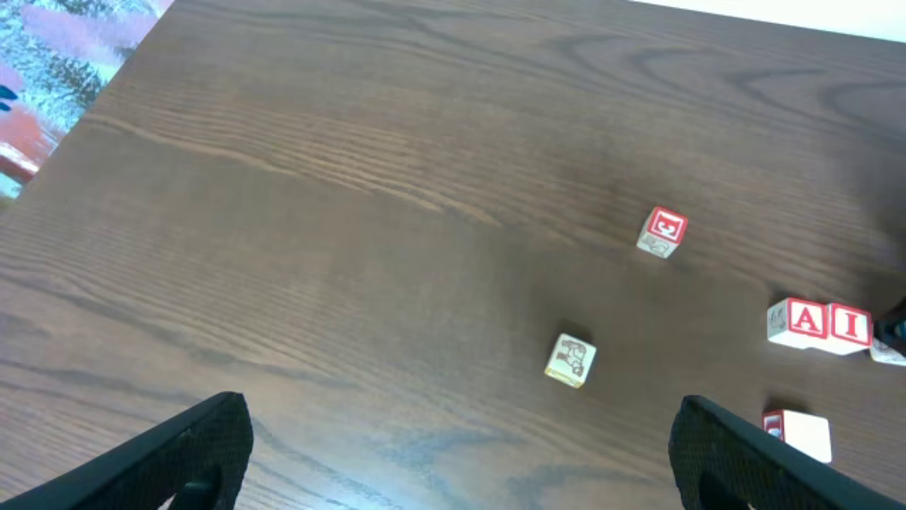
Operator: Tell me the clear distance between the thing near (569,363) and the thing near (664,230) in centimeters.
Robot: 11.6 centimetres
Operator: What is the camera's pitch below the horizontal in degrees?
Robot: 66°
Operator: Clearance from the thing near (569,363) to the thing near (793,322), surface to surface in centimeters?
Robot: 15.4 centimetres
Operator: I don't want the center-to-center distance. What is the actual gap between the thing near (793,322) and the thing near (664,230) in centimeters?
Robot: 9.1 centimetres
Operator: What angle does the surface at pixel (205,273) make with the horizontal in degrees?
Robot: 0°
